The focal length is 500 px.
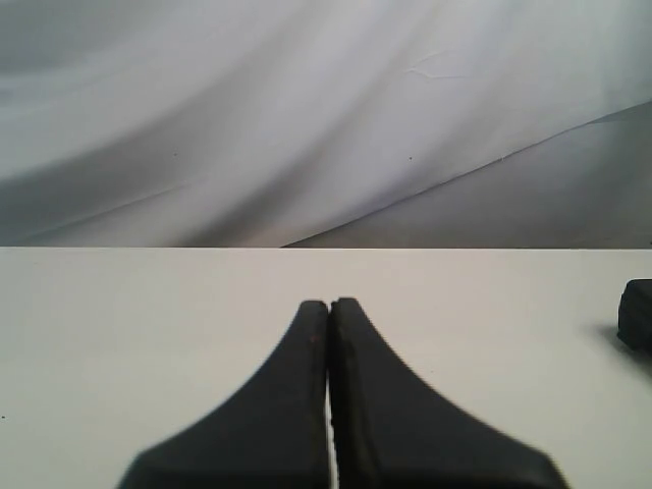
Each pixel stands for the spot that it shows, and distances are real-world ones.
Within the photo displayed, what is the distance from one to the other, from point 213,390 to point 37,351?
7.46 inches

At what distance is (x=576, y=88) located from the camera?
0.898 meters

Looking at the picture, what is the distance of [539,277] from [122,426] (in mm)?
499

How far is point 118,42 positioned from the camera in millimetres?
870

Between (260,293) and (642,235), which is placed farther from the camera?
(642,235)

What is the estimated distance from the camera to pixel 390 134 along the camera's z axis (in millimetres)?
920

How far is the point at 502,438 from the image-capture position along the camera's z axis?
62 mm

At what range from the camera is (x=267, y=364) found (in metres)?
0.084

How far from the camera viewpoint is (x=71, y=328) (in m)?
0.528

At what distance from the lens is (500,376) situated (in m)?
0.459

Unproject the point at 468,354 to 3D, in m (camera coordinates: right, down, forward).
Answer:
(0.140, 0.128, 0.490)

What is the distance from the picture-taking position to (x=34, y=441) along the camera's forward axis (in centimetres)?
38.7

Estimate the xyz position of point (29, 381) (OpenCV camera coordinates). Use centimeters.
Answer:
(-26.3, 14.2, 45.2)

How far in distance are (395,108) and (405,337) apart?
0.509m

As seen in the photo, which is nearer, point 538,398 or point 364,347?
point 364,347

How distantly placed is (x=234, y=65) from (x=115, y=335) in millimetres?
528

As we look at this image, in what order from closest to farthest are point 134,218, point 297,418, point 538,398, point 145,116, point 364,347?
point 297,418 < point 364,347 < point 538,398 < point 145,116 < point 134,218

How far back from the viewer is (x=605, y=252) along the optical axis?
0.708 meters

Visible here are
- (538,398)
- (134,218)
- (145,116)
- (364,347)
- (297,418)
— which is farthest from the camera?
(134,218)

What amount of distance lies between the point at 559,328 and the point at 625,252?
258mm

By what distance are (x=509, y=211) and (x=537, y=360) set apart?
553 mm

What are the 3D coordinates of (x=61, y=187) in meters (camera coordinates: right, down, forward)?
(-0.482, -0.062, 0.929)
